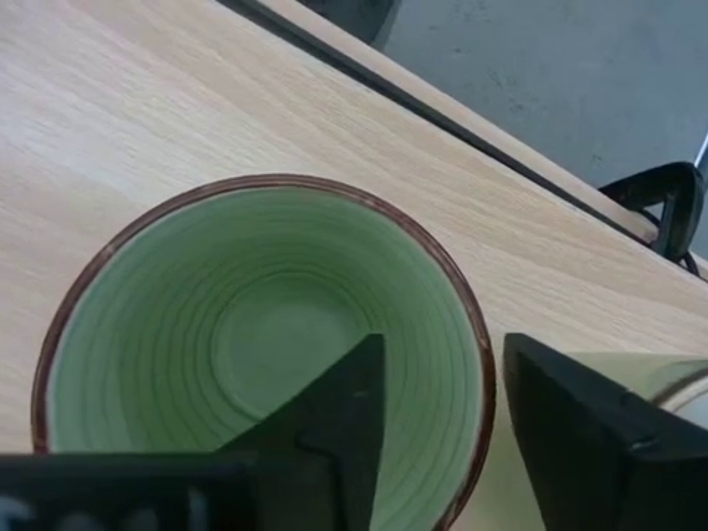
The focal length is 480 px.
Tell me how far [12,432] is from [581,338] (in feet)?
0.78

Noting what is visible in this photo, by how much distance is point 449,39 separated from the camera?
131.9 cm

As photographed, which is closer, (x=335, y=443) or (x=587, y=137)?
(x=335, y=443)

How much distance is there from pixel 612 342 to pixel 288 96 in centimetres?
18.8

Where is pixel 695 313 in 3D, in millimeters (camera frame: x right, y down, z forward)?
(172, 24, 225)

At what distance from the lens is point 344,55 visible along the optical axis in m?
0.36

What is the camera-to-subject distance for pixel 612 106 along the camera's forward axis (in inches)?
54.27

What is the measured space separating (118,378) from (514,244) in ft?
0.55

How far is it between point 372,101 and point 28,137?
0.446 ft

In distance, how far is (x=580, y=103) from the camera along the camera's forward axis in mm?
1361

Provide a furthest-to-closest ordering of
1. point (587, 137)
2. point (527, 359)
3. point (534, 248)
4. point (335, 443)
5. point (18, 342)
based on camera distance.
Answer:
point (587, 137)
point (534, 248)
point (18, 342)
point (527, 359)
point (335, 443)

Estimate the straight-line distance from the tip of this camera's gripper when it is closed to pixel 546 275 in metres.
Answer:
0.13

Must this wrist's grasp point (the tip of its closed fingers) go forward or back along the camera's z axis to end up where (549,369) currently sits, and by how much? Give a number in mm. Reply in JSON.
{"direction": "back", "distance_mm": 26}

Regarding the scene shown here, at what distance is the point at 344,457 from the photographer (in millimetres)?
62

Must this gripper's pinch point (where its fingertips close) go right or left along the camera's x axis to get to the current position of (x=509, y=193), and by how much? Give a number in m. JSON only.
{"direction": "right", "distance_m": 0.052}

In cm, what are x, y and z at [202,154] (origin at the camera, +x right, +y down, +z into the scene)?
(-6.1, -4.5, 20.1)

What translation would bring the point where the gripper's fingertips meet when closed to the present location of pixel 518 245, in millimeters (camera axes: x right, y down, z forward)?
(56, -29, 108)

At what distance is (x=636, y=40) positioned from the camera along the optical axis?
141.1 centimetres

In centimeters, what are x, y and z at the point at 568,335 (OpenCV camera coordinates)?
(10.1, 3.3, 21.6)

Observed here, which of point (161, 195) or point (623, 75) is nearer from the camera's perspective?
point (161, 195)

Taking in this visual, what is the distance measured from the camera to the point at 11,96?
0.641 ft

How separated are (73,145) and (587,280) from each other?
0.749 feet

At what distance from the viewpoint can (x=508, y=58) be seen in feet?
4.39

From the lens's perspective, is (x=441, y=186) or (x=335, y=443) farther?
(x=441, y=186)

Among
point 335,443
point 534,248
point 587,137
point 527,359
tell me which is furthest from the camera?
point 587,137

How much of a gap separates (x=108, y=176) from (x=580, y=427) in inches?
7.57

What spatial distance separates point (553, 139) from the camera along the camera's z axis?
133.8cm
